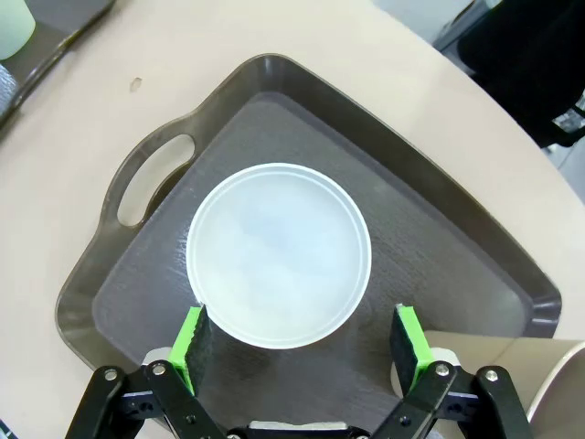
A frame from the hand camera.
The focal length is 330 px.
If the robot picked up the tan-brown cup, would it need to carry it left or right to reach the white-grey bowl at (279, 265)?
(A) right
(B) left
(B) left
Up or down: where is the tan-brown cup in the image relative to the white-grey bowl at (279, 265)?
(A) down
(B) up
(A) down
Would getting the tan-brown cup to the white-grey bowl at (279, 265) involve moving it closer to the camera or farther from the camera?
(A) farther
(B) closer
(A) farther
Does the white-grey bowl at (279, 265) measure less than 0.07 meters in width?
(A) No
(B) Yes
(A) No
